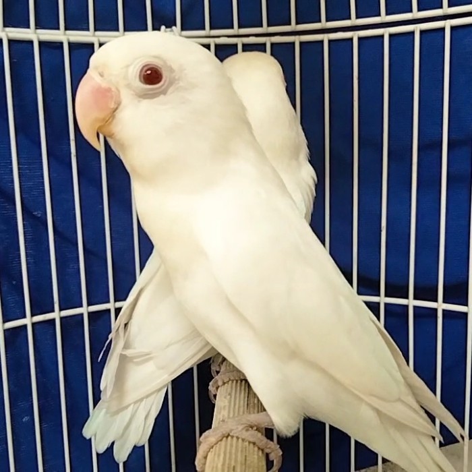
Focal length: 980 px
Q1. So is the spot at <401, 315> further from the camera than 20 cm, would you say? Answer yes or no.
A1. yes

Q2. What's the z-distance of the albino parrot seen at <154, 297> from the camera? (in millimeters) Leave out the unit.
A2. 317

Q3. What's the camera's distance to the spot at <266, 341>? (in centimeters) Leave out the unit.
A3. 27.2

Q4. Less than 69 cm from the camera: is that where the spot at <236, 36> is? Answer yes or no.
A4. yes

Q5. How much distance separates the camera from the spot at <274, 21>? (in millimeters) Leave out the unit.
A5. 348

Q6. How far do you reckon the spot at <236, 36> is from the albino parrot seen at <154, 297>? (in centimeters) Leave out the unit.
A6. 9.7

